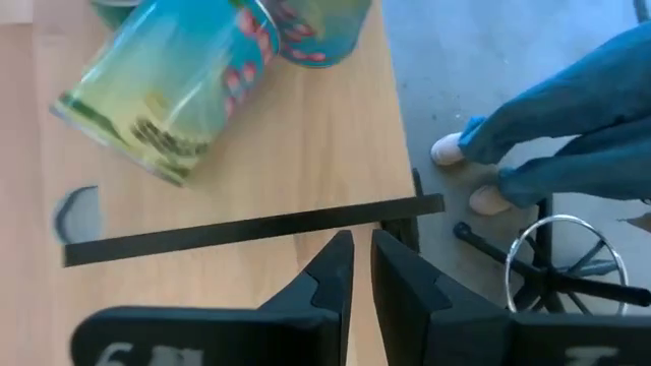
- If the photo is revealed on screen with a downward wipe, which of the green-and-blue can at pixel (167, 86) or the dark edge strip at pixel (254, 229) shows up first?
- the green-and-blue can
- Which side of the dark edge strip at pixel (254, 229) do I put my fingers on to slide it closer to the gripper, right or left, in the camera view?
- left
